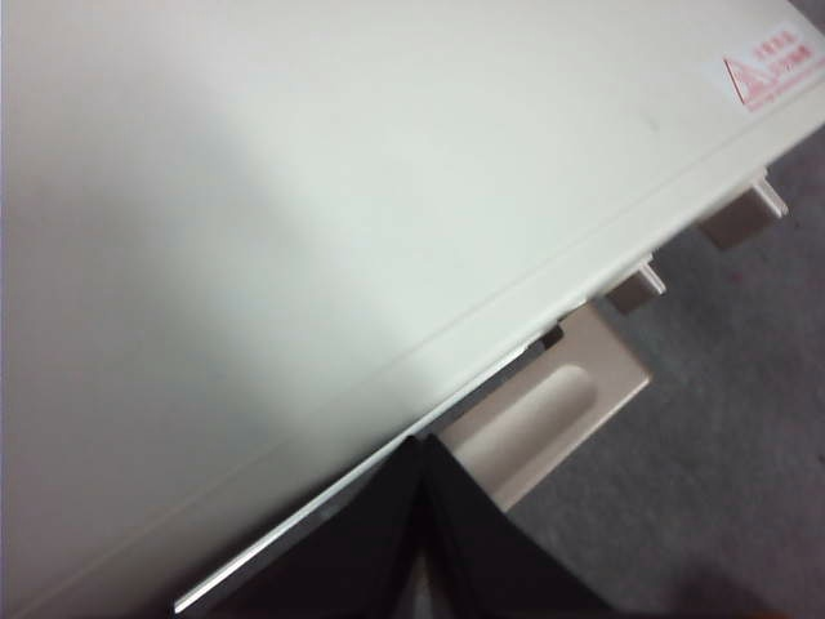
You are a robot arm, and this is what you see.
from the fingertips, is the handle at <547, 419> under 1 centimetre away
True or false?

False.

